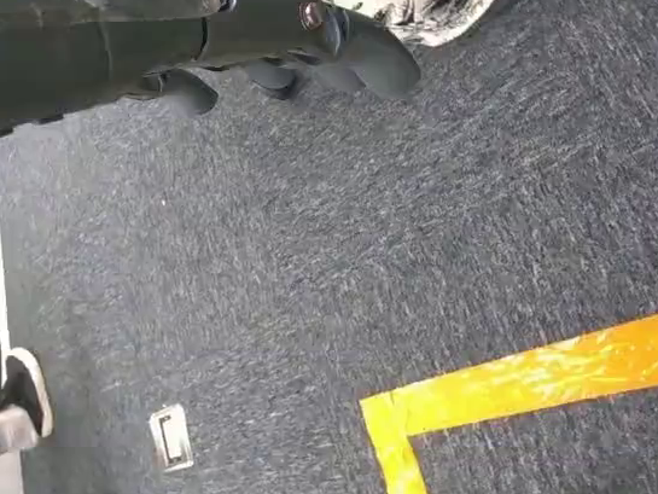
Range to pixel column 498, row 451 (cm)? 56.4 cm.
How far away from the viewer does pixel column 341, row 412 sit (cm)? 68.5 cm.
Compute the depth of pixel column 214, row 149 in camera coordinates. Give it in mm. 853 mm.
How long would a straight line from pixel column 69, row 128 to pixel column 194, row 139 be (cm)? 47.0 cm.
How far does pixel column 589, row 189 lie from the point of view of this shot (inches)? 20.8 in.
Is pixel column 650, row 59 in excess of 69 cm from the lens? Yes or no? No.
